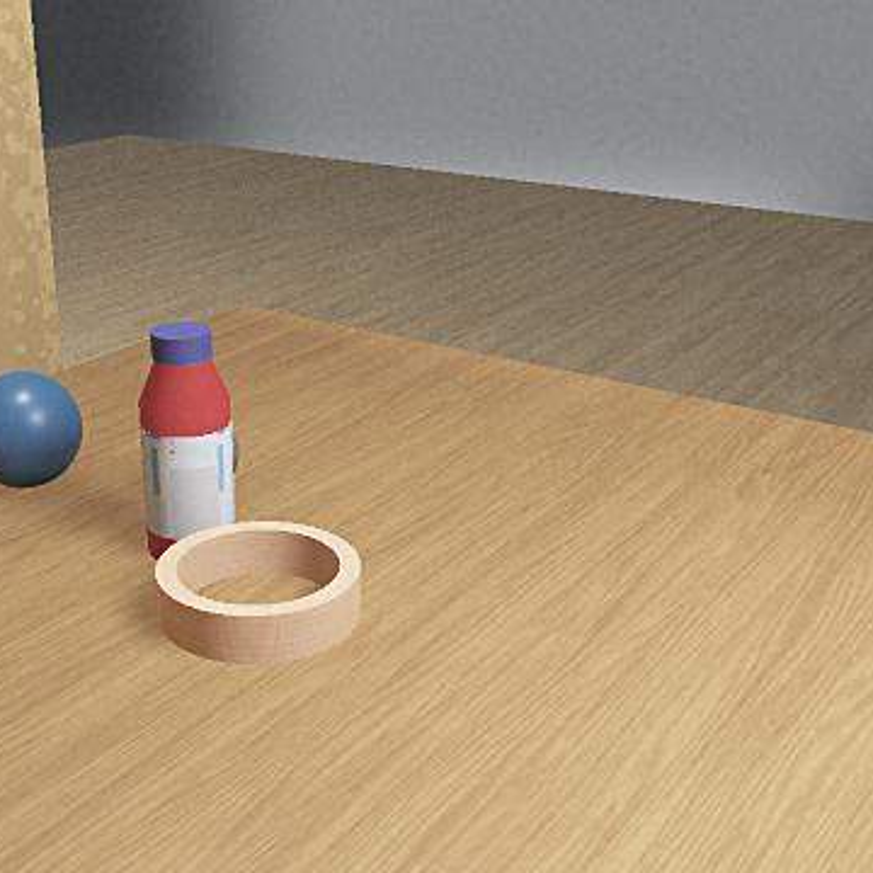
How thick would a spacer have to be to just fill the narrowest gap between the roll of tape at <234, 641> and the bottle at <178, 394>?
8 mm.
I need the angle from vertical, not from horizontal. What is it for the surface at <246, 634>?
0 degrees.
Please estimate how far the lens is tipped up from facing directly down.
68 degrees.
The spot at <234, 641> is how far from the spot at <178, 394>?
128 mm.
